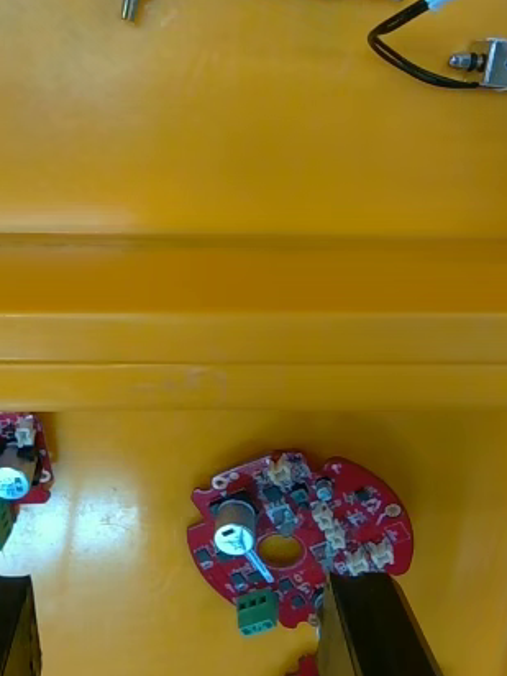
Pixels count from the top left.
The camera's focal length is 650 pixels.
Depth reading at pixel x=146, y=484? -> 0.267 m.
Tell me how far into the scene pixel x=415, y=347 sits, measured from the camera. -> 0.185 m.
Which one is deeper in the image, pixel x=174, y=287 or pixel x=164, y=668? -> Pixel x=164, y=668.
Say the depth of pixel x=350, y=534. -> 0.273 m.
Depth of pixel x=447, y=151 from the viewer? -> 0.229 m.
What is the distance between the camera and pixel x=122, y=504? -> 0.270 m.
